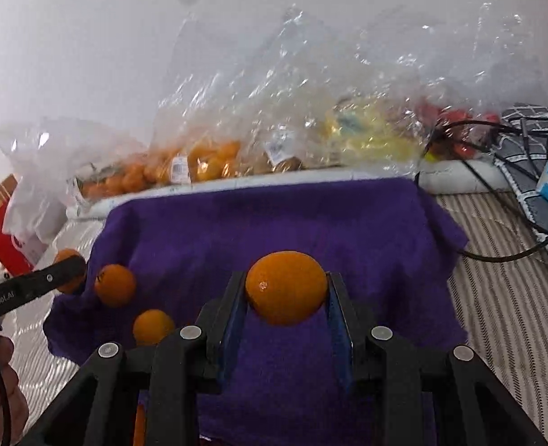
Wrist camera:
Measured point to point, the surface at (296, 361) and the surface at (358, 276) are 7.6 cm apart.
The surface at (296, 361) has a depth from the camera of 16.2 cm.
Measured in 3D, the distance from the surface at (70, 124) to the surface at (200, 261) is 29.5 cm.
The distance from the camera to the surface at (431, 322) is 12.0 cm.
